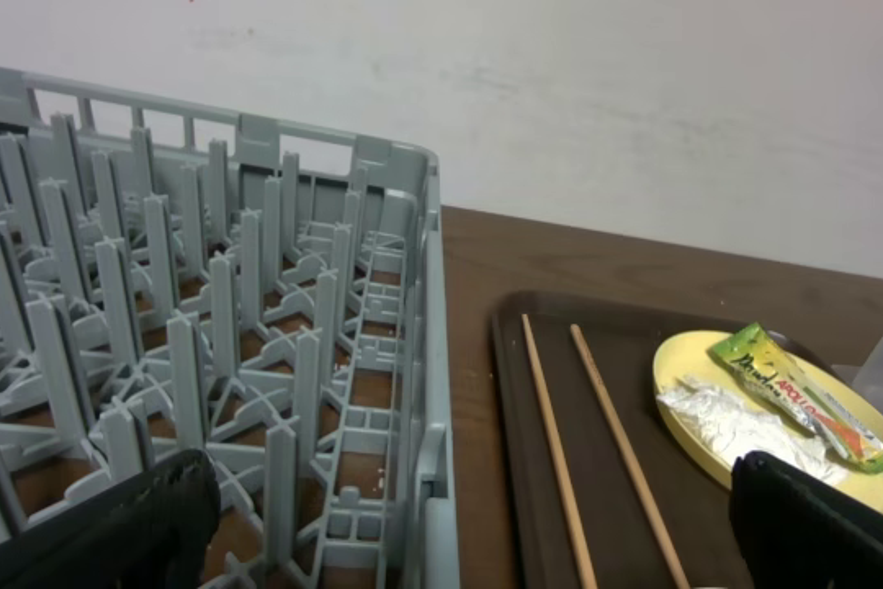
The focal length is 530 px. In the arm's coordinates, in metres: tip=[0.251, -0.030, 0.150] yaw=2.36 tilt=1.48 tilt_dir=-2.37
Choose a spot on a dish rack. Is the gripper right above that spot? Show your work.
Dish rack: at (195, 293)
Where the gripper would land: below the image
Offset right in the image ≈ -0.164 m
Offset up in the image ≈ 0.253 m
Image right, in the arm's axes = (cos(yaw), sin(yaw)) = (cos(2.36), sin(2.36)) = (-0.710, 0.704)
Image up, in the arm's axes = (-sin(yaw), cos(yaw)) = (-0.704, -0.710)
Move = offset right × image right + offset up × image up = -0.164 × (-0.710, 0.704) + 0.253 × (-0.704, -0.710) = (-0.062, -0.295) m
New position = tip + move = (0.251, -0.030) + (-0.062, -0.295) = (0.189, -0.325) m
Length of the move = √((-0.062)² + (-0.295)²) = 0.301 m
Lined up (within 0.02 m)? 0.301 ≥ 0.02, so no
